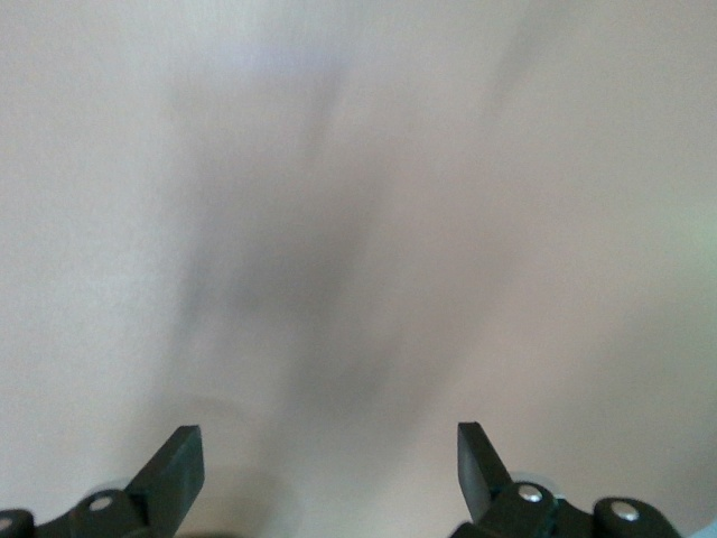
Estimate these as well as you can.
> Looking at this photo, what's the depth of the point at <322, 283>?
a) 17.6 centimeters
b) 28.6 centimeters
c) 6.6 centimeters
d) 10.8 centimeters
b
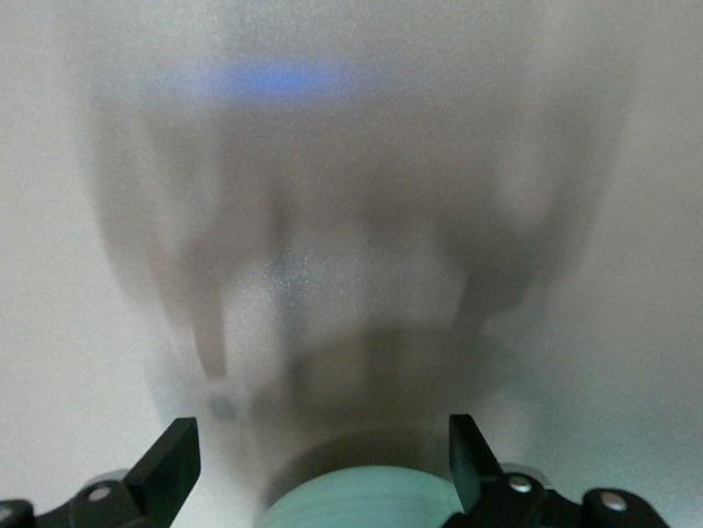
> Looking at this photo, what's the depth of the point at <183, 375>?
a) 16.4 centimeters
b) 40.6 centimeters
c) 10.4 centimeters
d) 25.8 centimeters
a
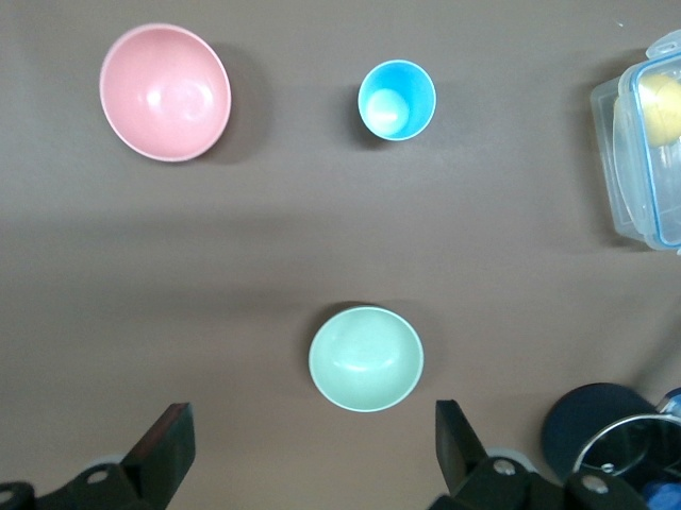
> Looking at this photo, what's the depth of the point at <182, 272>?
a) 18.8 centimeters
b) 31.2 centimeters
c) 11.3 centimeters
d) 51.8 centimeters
d
